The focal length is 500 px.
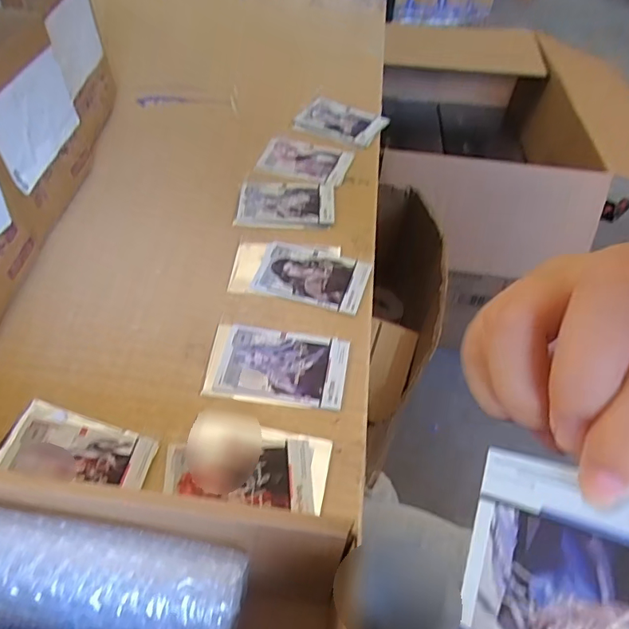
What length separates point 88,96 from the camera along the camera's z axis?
57.2 cm

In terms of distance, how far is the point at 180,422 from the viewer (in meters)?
0.360

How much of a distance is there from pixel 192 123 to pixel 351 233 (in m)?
0.291

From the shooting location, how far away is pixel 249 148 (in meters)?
0.667

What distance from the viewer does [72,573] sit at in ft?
0.698

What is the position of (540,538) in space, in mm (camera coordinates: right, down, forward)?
(62, 62, 139)

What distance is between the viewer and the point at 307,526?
228 mm

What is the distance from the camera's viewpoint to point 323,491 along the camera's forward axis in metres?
0.332

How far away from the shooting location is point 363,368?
40.7cm

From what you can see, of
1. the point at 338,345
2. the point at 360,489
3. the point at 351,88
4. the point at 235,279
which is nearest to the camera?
the point at 360,489

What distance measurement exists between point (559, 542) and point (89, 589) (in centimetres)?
19.0

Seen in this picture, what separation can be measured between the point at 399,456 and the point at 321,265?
0.835 m

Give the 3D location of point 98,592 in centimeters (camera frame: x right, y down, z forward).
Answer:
(-9.5, 12.2, 21.1)

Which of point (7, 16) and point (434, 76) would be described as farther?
point (434, 76)

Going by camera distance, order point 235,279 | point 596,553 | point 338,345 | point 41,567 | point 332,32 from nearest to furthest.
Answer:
point 596,553, point 41,567, point 338,345, point 235,279, point 332,32

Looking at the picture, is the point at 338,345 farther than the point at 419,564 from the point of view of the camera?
No

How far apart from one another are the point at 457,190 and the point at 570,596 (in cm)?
89.6

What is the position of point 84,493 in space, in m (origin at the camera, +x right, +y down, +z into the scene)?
(-0.109, 0.085, 0.230)

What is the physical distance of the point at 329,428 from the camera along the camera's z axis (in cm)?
36.5

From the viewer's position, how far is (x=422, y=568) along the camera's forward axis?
470 mm

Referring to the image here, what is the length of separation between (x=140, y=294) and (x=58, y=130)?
196 mm

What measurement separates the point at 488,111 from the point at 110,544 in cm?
156.1

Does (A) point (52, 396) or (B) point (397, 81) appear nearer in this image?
(A) point (52, 396)
